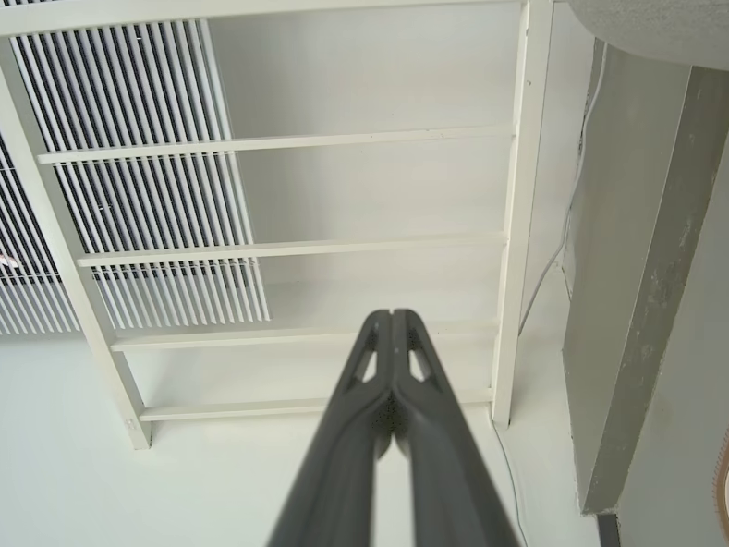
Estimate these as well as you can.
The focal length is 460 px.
Range to point (225, 376)? Use a full sentence.
Answer: Point (225, 376) lies at roughly 108.5 centimetres from the camera.
Find the real distance, not the image one, between point (628, 492) and point (628, 89). Use a full sentence.
Answer: The vector from point (628, 492) to point (628, 89) has a length of 79.4 centimetres.
Of the two, point (628, 89) and point (406, 184), which is closest to the camera? Use a full sentence.
Answer: Of the two, point (628, 89) and point (406, 184), the one nearest the camera is point (628, 89).
How far is point (146, 103) to point (721, 263)? Use a full sentence.
Answer: In the real scene, point (146, 103) and point (721, 263) are separated by 93.7 centimetres, point to point.
